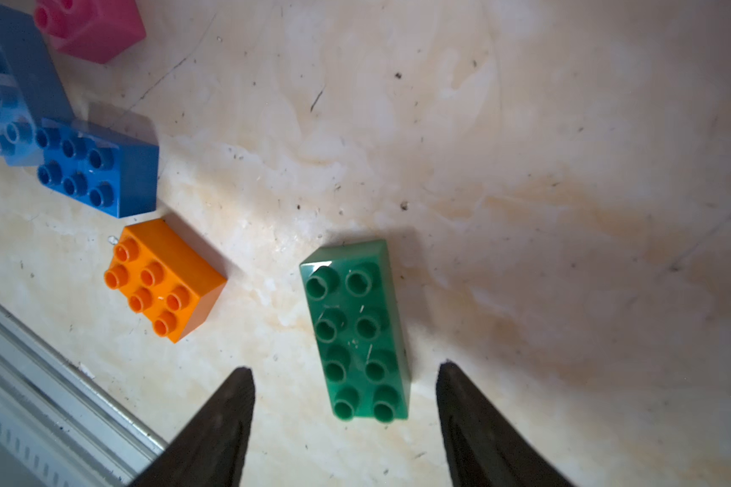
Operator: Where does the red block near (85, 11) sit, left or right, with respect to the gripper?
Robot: left
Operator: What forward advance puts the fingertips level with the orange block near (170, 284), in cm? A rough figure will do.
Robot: 4
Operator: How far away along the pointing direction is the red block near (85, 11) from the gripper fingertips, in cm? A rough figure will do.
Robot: 7
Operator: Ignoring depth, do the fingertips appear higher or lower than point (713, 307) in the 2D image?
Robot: lower
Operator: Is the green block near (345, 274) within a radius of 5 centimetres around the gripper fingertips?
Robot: yes
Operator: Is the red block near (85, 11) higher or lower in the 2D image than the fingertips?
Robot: higher
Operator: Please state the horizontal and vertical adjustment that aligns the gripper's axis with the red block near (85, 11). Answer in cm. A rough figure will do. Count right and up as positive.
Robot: [-10, 11]
